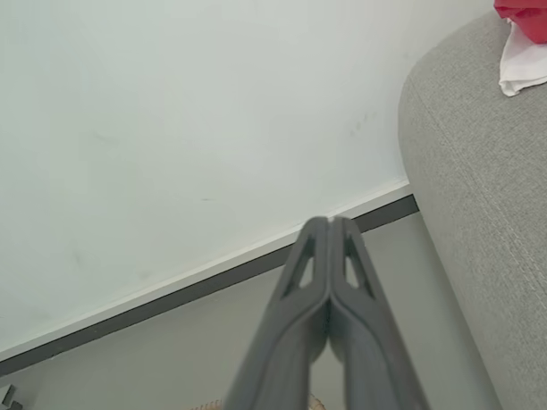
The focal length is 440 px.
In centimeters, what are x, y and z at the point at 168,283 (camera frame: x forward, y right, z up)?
(88.3, -20.5, -15.4)

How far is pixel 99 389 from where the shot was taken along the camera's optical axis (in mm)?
866

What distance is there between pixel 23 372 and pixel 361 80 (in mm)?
982

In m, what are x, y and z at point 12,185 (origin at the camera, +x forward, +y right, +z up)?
(0.763, -0.426, 0.032)

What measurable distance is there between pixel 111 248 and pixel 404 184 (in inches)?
21.42

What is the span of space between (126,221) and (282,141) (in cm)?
31.7

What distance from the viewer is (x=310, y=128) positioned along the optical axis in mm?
682

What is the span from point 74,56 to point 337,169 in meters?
0.416

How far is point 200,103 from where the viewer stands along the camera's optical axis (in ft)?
2.181

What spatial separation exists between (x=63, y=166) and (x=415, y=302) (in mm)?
595

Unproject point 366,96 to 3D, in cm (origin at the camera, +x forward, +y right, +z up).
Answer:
(64.6, 13.8, 16.6)

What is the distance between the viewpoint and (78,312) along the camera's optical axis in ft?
3.094

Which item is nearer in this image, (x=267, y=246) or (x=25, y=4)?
(x=25, y=4)

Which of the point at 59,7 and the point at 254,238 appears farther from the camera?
the point at 254,238

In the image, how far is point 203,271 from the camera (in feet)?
2.819

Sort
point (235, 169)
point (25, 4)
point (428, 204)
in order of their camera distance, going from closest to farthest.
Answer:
point (428, 204), point (25, 4), point (235, 169)

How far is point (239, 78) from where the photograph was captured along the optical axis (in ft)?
2.100

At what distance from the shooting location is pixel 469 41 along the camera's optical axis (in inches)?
15.65

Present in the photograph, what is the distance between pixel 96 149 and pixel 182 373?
40.6 centimetres

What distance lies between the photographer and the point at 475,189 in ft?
0.940

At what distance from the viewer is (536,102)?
27.9 centimetres

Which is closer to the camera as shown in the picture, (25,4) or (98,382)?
(25,4)

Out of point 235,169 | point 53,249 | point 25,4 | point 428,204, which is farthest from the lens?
point 53,249
